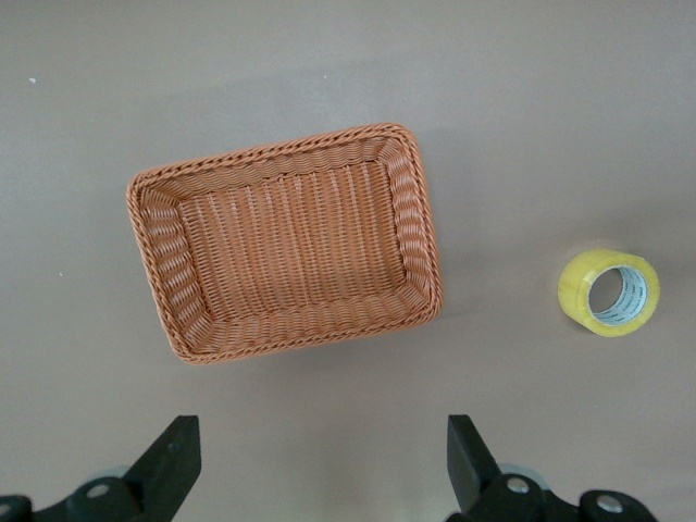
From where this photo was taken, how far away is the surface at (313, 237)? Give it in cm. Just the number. 54.8
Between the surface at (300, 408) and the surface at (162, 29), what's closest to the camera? surface at (162, 29)
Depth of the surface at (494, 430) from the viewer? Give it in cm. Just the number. 60.8
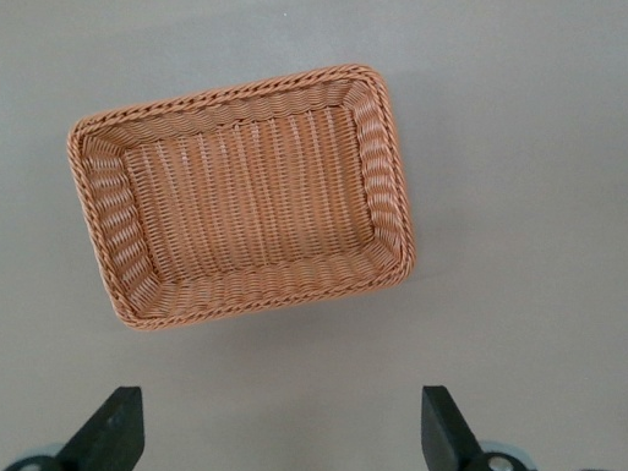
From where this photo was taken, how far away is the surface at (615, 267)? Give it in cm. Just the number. 58.9
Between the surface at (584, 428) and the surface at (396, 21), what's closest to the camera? surface at (396, 21)
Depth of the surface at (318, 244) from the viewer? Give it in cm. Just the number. 57.5
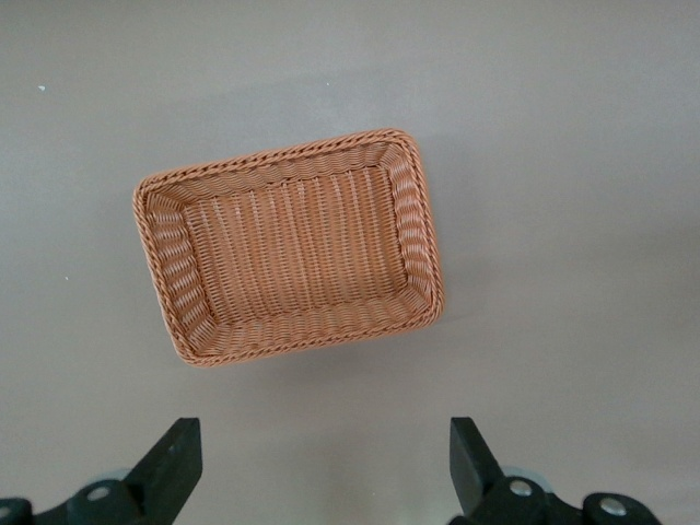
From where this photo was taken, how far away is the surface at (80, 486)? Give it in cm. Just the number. 61.3
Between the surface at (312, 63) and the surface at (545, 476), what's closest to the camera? surface at (312, 63)
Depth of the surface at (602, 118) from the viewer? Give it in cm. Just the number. 54.0
